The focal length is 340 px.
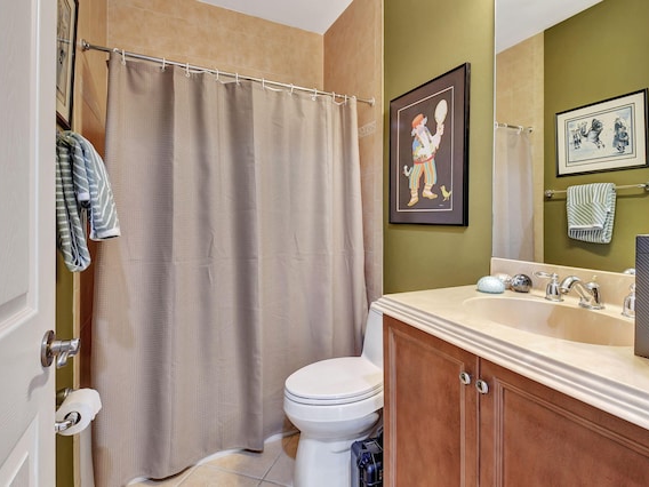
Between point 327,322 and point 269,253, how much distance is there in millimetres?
516

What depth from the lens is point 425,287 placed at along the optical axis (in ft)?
5.49

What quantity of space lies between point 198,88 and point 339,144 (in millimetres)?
788

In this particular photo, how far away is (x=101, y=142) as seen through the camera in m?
1.75

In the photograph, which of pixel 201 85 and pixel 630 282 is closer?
pixel 630 282

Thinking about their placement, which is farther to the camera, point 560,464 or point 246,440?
point 246,440

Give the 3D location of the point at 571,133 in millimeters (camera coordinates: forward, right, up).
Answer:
(1083, 808, 360)

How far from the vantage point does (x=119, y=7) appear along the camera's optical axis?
202 centimetres

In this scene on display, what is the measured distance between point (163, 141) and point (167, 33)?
39.7 inches

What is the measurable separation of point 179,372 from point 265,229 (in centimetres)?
80

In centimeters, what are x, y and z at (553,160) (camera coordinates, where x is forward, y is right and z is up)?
(114, 79, 28)

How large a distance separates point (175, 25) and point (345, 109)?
3.95ft

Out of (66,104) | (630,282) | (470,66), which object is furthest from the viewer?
(470,66)

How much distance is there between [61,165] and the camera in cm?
95

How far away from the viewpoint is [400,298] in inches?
41.7

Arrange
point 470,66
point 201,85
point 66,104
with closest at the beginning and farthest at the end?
point 66,104 → point 470,66 → point 201,85

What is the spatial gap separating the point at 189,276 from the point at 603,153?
5.52ft

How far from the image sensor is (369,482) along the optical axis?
1271mm

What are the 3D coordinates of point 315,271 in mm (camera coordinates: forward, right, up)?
(1930, -46, -158)

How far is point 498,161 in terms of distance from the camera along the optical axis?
52.1 inches

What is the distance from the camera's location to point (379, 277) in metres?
2.00

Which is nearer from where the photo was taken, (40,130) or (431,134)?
(40,130)

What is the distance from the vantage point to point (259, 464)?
1.69 meters
